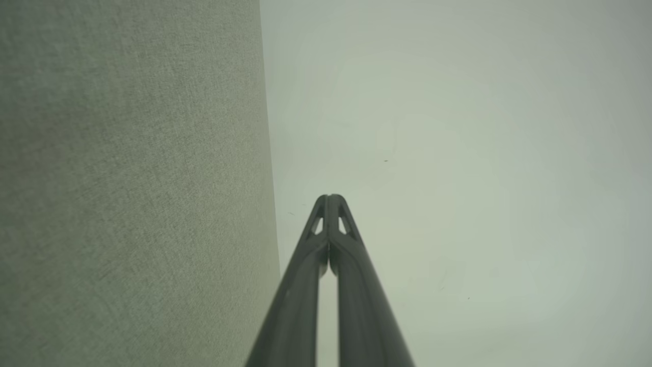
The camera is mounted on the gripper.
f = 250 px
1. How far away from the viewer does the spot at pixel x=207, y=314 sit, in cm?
approx. 21.7 cm
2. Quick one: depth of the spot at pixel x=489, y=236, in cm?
approx. 62.7 cm
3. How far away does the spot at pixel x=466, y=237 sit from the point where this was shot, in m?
approx. 0.637 m
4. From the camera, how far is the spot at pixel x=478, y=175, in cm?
approx. 56.5 cm
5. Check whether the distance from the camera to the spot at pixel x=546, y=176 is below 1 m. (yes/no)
yes
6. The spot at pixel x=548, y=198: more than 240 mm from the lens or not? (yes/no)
yes
